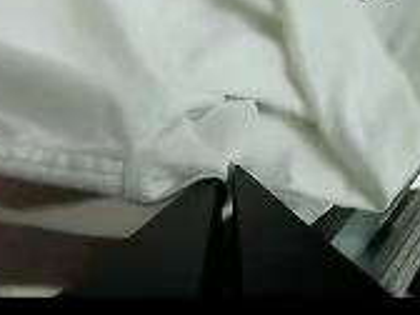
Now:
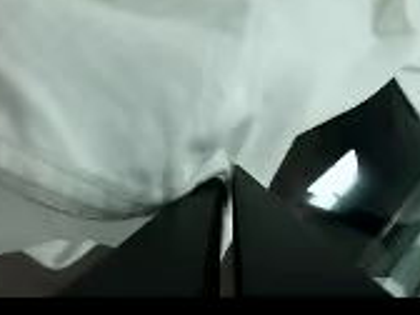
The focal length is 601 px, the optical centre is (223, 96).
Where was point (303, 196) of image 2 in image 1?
hidden
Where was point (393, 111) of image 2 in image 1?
hidden
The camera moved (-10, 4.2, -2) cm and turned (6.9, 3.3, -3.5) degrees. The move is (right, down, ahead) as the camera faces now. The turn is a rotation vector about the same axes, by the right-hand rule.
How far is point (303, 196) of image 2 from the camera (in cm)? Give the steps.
Match in image 1: hidden, so can't triangulate
Estimated depth ≈ 45.5 cm
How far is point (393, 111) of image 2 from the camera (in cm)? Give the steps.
Match in image 1: hidden, so can't triangulate
Estimated depth ≈ 56.3 cm
